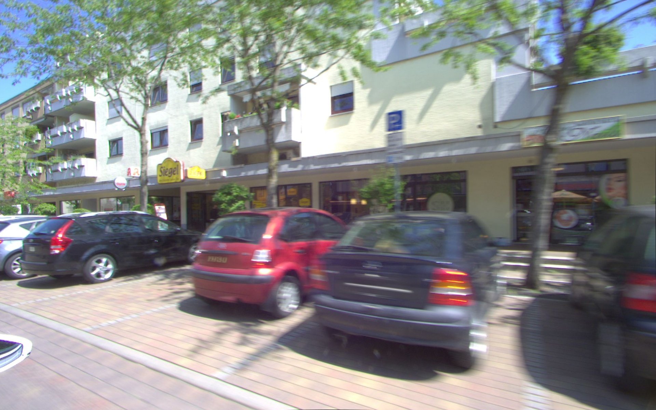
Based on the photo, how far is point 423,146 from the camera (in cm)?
1025

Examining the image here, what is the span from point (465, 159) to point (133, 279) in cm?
985

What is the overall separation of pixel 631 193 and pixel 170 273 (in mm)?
12561

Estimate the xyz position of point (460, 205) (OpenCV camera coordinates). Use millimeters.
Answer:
(6880, -284, 17459)

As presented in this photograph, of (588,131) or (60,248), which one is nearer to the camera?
(60,248)

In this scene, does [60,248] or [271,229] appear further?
[60,248]

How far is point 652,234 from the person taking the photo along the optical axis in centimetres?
256

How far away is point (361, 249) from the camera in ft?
10.7

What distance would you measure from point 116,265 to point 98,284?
2.03ft

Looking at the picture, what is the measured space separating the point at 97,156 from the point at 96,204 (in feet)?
13.1

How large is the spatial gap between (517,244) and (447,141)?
403 cm

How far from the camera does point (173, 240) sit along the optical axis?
896 cm

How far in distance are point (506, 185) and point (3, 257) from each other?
45.6 feet

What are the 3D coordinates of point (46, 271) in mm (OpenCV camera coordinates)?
(-5637, 1165, 6706)

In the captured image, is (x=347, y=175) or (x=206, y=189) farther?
(x=206, y=189)

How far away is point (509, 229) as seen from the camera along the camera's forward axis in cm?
1093

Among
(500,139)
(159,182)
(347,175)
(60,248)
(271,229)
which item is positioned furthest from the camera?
(159,182)

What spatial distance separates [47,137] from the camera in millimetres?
28426

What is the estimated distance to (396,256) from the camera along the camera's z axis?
9.66 feet

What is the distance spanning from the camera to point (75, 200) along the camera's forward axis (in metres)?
29.6

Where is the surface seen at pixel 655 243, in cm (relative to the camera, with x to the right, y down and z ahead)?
(245, 23, 251)

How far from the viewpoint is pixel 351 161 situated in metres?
11.6

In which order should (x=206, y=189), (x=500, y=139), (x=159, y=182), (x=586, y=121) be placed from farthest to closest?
(x=206, y=189) > (x=159, y=182) > (x=586, y=121) > (x=500, y=139)
